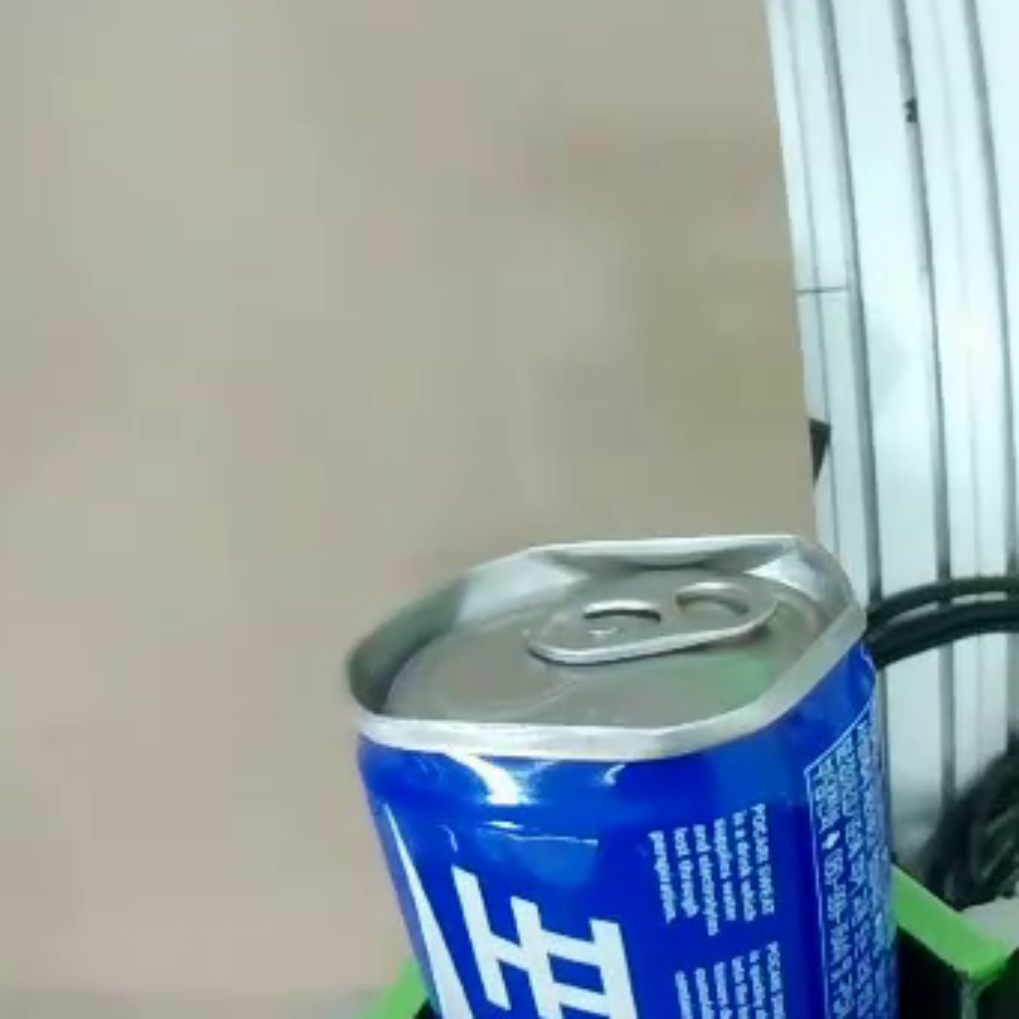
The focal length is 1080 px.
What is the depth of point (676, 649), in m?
0.097
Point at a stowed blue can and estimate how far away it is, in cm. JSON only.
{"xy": [623, 751], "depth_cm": 8.3}
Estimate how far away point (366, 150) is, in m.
0.288
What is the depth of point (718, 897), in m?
0.086
